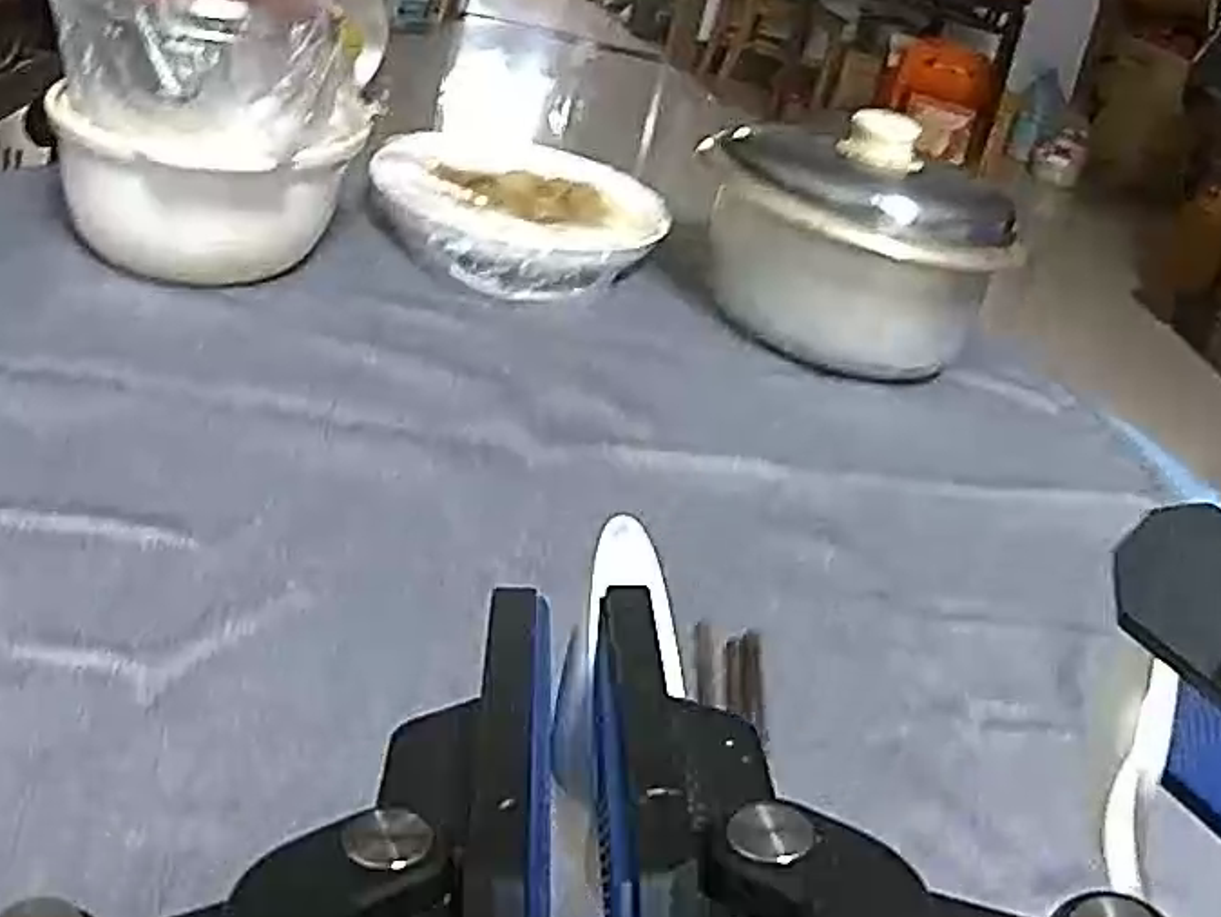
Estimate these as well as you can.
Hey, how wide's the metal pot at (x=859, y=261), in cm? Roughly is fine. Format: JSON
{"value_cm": 19}
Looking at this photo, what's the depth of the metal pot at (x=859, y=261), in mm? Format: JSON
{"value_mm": 611}
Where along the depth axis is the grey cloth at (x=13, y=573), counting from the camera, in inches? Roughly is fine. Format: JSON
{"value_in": 14}
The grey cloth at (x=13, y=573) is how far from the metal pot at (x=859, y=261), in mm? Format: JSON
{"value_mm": 463}
